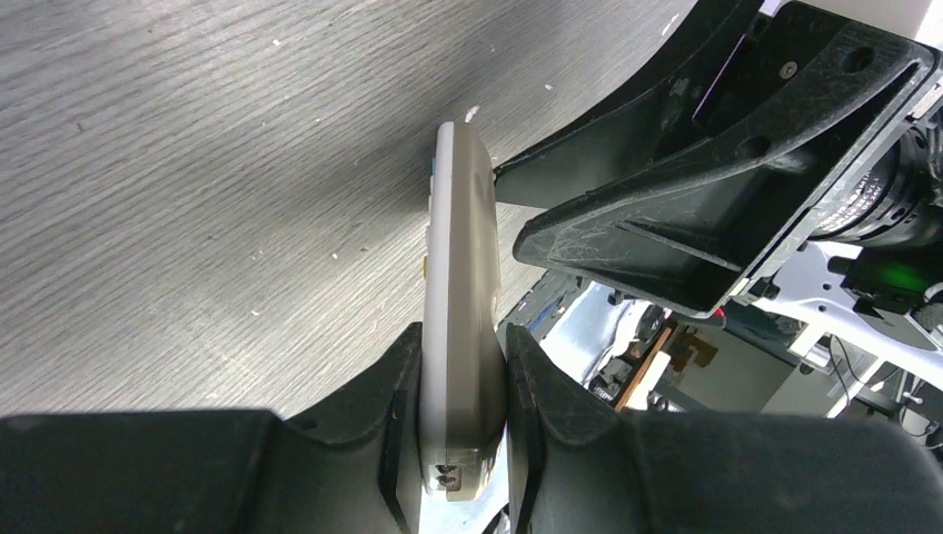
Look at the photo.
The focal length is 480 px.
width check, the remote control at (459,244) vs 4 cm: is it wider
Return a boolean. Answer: False
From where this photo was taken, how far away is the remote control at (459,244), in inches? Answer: Around 5.3 in
